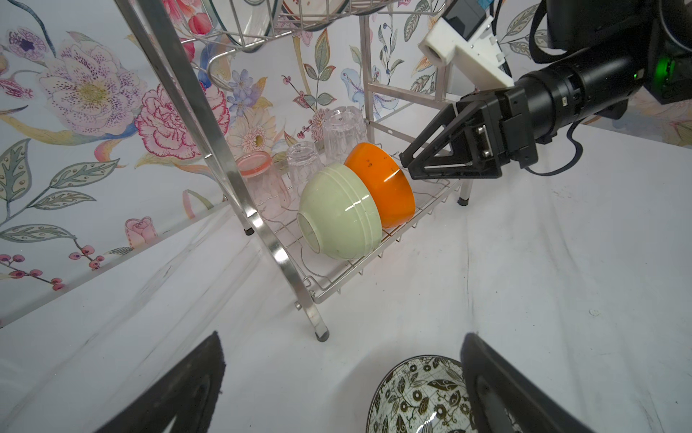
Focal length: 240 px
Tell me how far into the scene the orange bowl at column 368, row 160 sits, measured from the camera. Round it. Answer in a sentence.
The orange bowl at column 368, row 160 is at a depth of 0.29 m.
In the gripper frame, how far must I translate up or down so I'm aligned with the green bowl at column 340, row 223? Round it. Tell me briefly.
It's 0.04 m down in the gripper's frame.
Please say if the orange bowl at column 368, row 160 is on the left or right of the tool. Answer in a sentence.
To reach the orange bowl at column 368, row 160, the hand has to go right.
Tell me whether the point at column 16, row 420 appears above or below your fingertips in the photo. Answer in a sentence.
The point at column 16, row 420 appears below the fingertips in the photo.
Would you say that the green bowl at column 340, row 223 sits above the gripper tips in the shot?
Yes.
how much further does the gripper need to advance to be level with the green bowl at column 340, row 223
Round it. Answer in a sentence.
Only counting the approach direction, the green bowl at column 340, row 223 is forward of the fingertip plane by 0.16 m.
